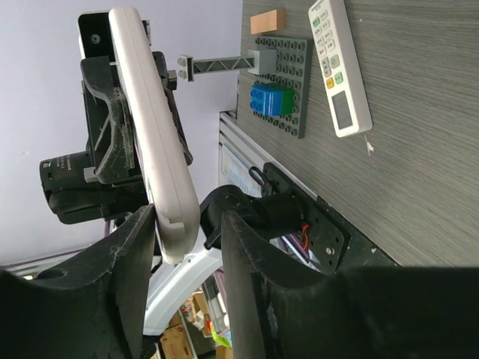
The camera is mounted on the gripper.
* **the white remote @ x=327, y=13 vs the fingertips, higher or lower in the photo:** Higher.
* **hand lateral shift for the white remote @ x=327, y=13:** Right 140 mm.
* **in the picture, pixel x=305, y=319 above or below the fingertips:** Below.
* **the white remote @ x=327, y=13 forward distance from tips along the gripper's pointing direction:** 265 mm.
